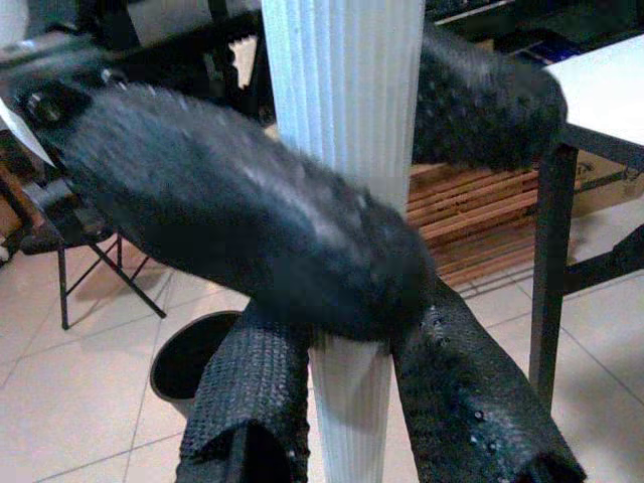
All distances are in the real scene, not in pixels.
direct distance pixel (500, 263)–pixel (574, 362): 26.8 centimeters
depth to pixel (96, 54): 8.1 centimeters
range pixel (516, 195) to pixel (428, 386): 101.6 centimeters
